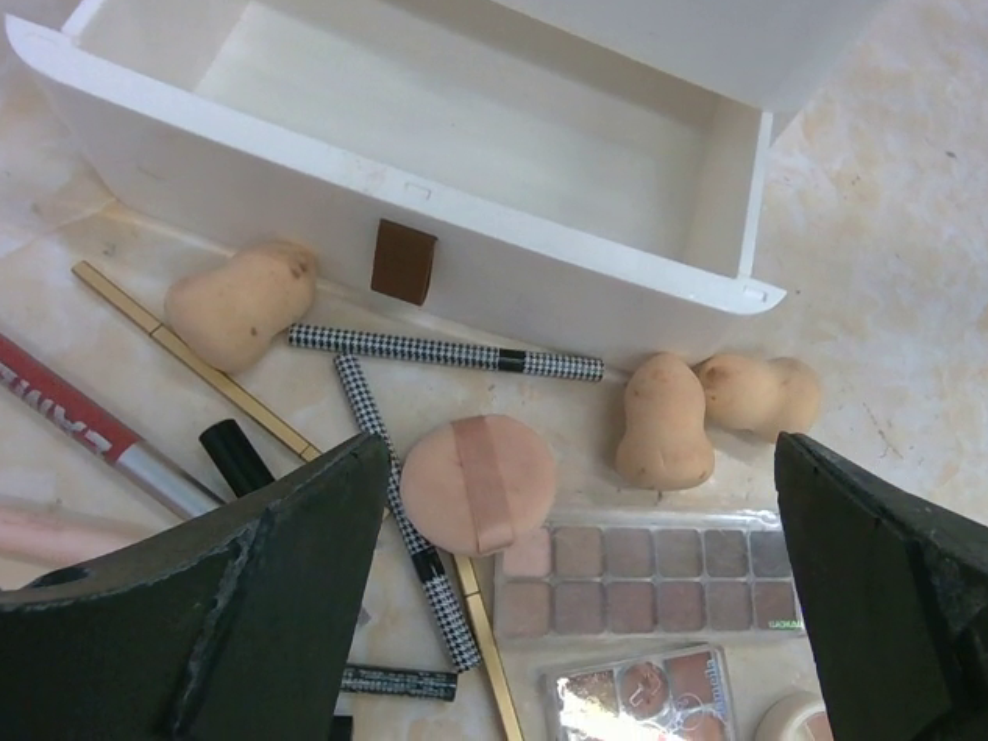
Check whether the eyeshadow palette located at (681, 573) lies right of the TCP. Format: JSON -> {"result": true}
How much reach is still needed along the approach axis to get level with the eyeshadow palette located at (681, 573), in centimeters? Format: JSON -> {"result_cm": 3.3}
